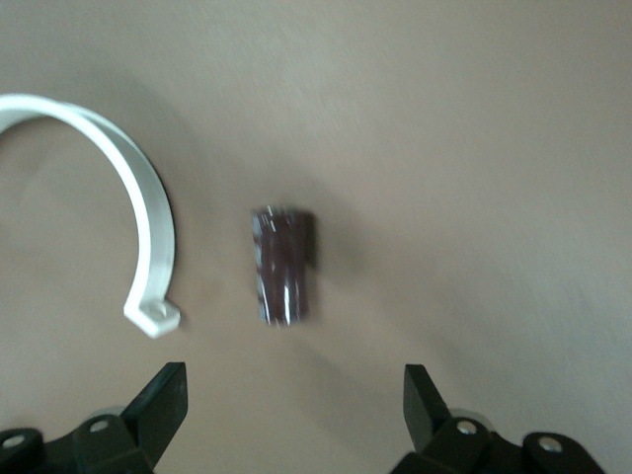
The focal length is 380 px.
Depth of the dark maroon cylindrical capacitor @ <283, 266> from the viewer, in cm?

20.3 centimeters.

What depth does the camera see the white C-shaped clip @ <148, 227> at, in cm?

21.5 centimeters.

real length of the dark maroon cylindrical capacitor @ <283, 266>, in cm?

6.4 centimeters.

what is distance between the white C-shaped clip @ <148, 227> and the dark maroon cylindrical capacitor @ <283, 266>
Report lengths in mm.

81 millimeters.

